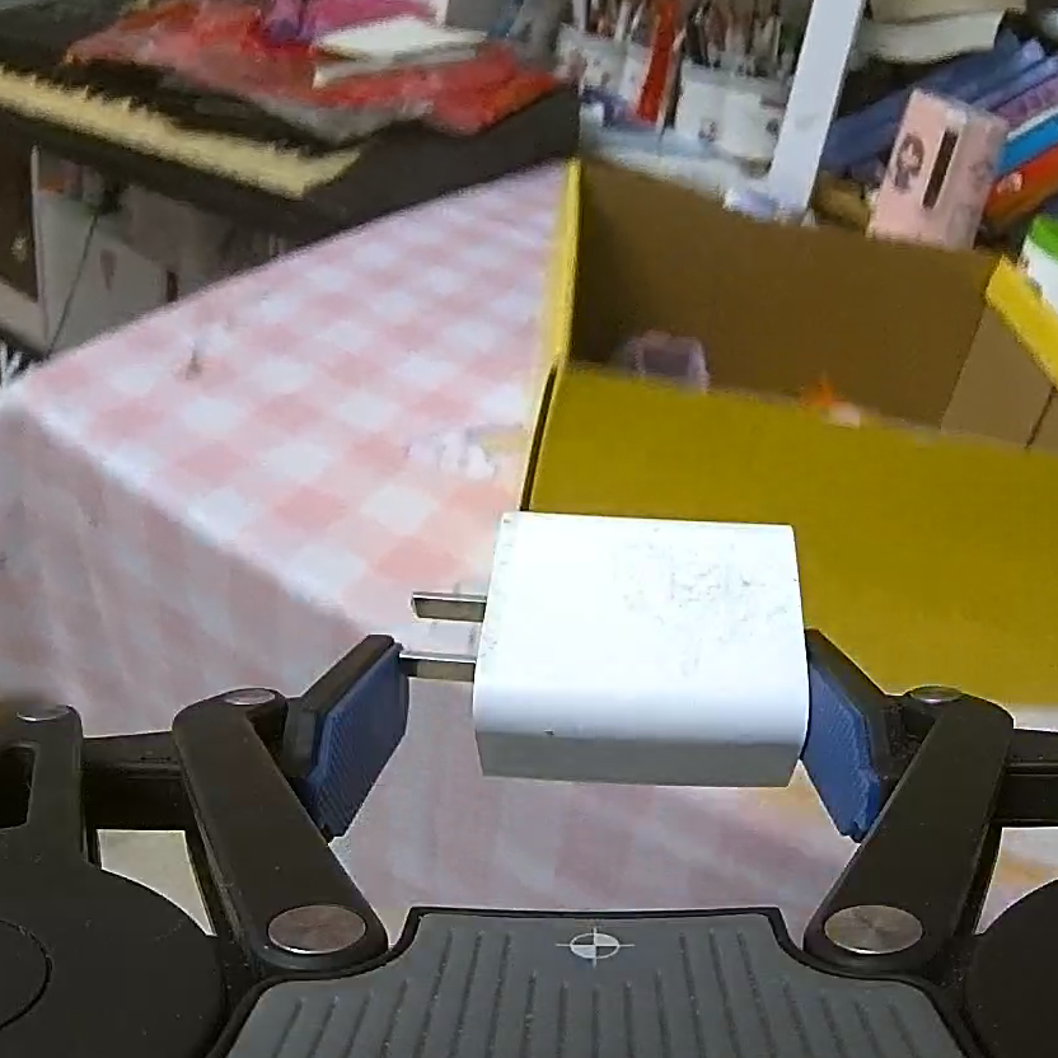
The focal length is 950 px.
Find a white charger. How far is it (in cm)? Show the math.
Pixel: (641, 646)
Edge pixels: (476, 643), (808, 659)
Size in pixels = √((808 - 476)² + (659 - 643)²) = 332 px
Actual size ≈ 4.8 cm
Distance = focal length × actual size / size in pixels = 950 × 4.8 / 332 = 13.7 cm
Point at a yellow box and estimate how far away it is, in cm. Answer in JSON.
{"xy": [851, 525], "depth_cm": 30.1}
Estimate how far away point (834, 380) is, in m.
0.515
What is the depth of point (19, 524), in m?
0.429
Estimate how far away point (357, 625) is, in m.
0.333
